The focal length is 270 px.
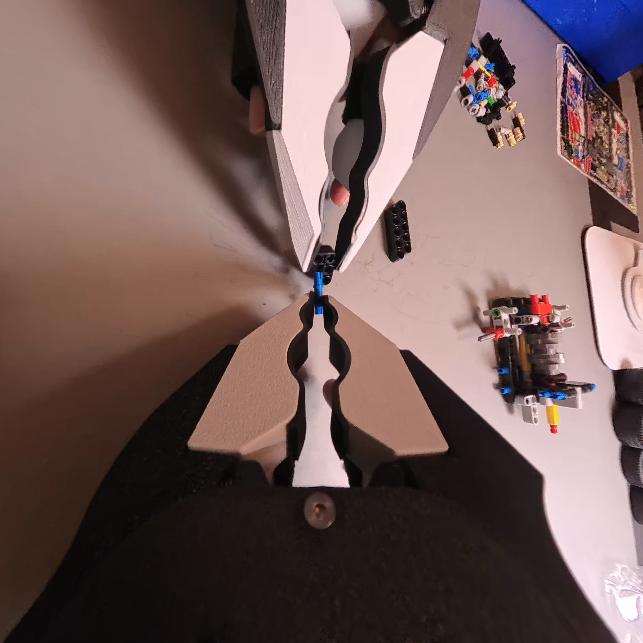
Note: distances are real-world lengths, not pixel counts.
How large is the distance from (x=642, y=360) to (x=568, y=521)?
23.9cm

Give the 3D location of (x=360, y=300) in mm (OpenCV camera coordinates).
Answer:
(26, -14, 180)

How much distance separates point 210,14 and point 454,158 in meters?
0.201

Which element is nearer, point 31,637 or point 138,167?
point 31,637

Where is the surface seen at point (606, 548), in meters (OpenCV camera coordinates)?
(0.280, 0.223, 0.264)

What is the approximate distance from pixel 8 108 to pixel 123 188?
5.0 cm

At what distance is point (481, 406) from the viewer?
0.215 m

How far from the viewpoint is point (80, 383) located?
0.116 m

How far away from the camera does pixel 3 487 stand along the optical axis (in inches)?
4.04

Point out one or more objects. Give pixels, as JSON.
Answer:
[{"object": "blue pin", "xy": [318, 298]}]

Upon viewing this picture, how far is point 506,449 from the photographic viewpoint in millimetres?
64

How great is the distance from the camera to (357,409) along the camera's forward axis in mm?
73

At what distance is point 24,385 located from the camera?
0.108 m

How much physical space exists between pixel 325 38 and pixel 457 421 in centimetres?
13.2

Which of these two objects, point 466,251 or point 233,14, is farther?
point 466,251

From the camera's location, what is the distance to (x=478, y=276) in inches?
9.11

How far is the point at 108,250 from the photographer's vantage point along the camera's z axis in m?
0.125

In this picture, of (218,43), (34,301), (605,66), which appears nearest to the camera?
(34,301)
